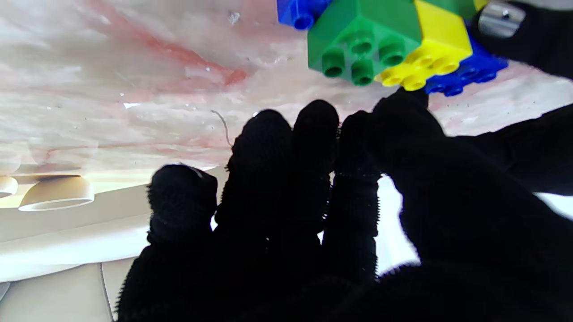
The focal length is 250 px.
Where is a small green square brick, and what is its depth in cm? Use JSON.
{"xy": [365, 35], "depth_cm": 8.4}
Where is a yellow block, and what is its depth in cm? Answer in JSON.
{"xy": [434, 59], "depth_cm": 10.5}
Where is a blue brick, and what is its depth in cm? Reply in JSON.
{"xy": [478, 69], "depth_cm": 11.9}
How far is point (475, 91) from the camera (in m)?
0.235
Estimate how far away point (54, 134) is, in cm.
26.8
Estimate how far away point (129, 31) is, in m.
0.129
